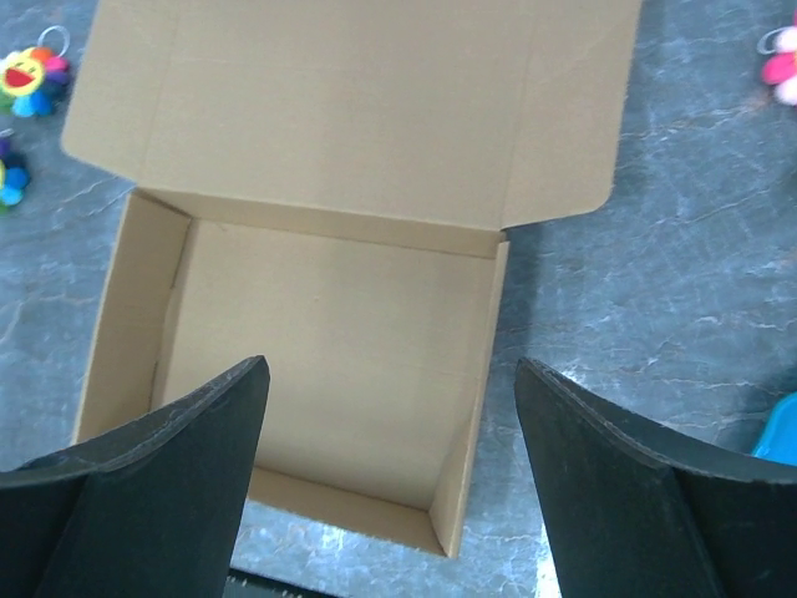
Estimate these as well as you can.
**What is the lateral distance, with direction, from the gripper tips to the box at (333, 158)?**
For the box at (333, 158): 3.6 cm left.

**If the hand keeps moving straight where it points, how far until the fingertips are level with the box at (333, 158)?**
Approx. 18.5 cm.

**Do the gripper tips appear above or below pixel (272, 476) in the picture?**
The gripper tips appear above pixel (272, 476) in the picture.

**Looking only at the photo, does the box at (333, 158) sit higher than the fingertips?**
Yes.

